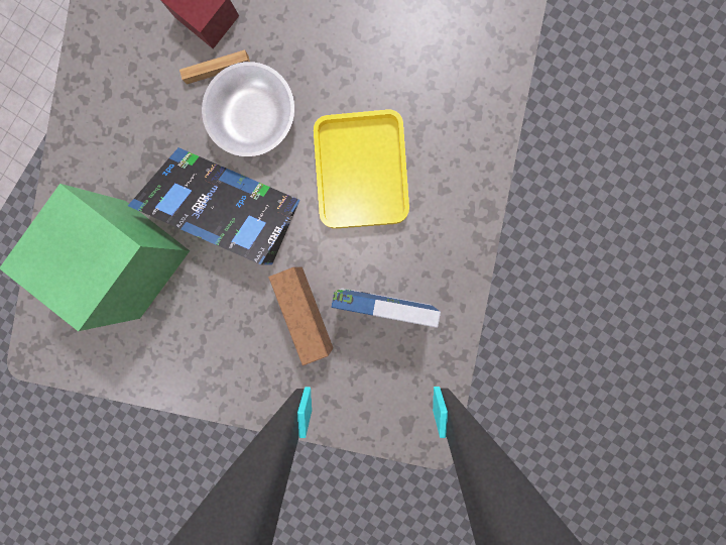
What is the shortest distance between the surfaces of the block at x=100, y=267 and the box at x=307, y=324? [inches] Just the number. 3.3
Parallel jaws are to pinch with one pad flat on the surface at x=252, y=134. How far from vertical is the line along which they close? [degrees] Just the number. 1
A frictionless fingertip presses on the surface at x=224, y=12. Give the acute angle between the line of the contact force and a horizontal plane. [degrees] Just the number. 1
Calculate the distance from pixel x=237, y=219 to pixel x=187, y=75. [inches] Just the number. 5.4
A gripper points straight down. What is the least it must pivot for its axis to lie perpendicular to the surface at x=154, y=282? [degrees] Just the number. 90
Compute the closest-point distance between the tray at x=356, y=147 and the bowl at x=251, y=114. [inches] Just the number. 0.7
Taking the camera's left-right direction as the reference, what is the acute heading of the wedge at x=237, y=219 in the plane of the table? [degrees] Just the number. 24
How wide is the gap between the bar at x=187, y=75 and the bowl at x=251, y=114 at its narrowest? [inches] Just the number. 0.4
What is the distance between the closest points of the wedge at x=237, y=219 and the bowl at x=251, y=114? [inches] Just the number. 0.8
